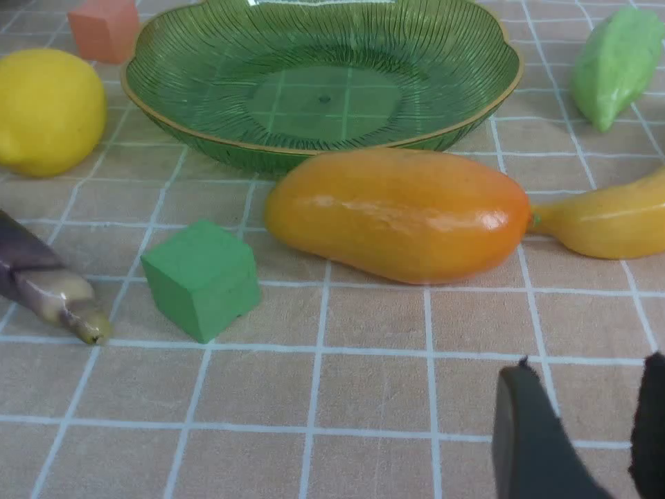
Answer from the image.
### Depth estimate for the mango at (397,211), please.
26.9 centimeters

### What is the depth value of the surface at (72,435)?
24.7 centimeters

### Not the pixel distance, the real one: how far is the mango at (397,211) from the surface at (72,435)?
15.8 centimeters

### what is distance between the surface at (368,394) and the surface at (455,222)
8.0 centimeters

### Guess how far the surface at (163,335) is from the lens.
28.3 centimeters

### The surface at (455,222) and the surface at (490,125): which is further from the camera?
the surface at (490,125)

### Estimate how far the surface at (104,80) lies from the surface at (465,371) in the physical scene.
34.8 centimeters

